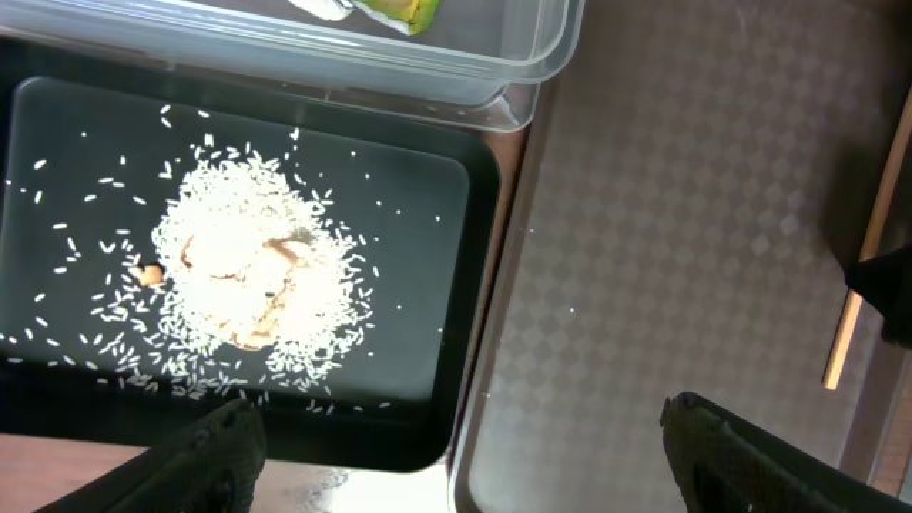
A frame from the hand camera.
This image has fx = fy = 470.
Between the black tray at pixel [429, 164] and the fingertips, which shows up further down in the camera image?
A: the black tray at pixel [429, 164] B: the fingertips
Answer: B
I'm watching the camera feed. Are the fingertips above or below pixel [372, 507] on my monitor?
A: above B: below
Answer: A
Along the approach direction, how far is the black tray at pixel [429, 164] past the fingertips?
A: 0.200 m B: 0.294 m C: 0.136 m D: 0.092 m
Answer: A
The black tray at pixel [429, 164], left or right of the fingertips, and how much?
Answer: 0.017 m to the left
